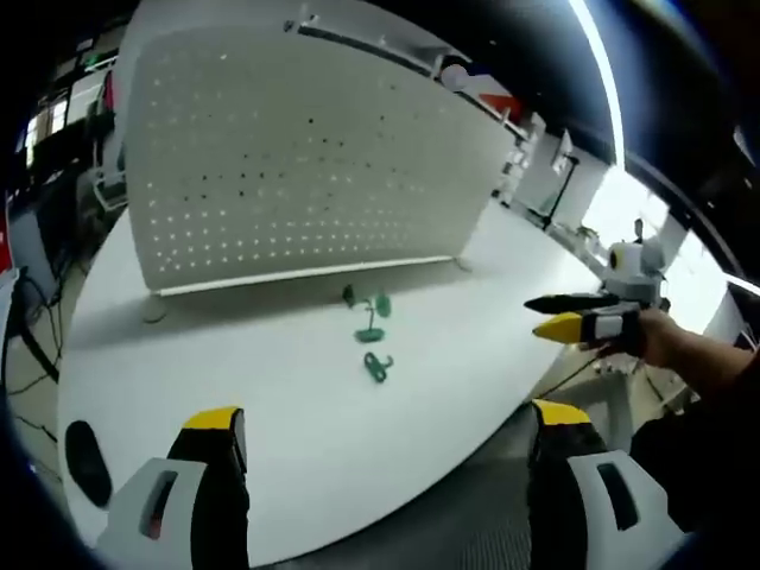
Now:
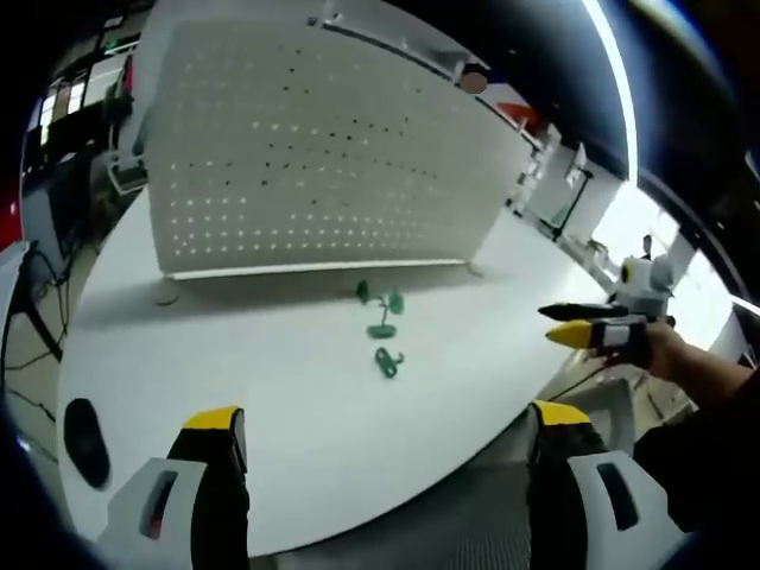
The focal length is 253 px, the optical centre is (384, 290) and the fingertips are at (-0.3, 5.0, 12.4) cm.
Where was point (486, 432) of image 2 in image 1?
[482, 431]
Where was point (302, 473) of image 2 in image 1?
[299, 480]
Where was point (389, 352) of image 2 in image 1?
[377, 357]
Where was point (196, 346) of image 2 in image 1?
[186, 360]
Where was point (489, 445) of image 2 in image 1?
[487, 442]
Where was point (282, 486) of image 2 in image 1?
[279, 493]
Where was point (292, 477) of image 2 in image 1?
[290, 485]
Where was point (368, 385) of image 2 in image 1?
[358, 391]
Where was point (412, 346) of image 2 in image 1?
[401, 347]
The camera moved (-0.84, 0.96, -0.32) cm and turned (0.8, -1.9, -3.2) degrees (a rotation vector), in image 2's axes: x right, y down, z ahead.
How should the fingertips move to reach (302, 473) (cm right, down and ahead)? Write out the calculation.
Same point in image 1: (299, 480)
Lens distortion: too large to triangulate
Estimated depth: about 19.0 cm
Right of the camera: about -8.0 cm
Down from the camera: about 17.8 cm
Offset = (right, down, depth) - fingertips = (-8.0, 17.8, 19.0) - (-0.3, 5.0, 12.4) = (-7.7, 12.8, 6.6) cm
Is that point where the fingertips would close? no
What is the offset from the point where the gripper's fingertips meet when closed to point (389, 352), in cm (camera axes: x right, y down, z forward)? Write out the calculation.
Same point in image 1: (377, 357)
Lens distortion: small
Without the rotation = (377, 357) rotated by (-0.8, 1.9, 3.2) degrees = (382, 360)
Disparity in y = 360 - 352 = 8 px, too small to triangulate
Estimated depth: about 35.0 cm
Right of the camera = (x - centre x) * depth / focal length = (389 - 384) * 35.0 / 253 = 0.7 cm
Down from the camera = (y - centre y) * depth / focal length = (352 - 290) * 35.0 / 253 = 8.6 cm
Offset = (right, down, depth) - fingertips = (0.7, 8.6, 35.0) - (-0.3, 5.0, 12.4) = (1.0, 3.6, 22.6) cm
Is that point where the fingertips would close? no
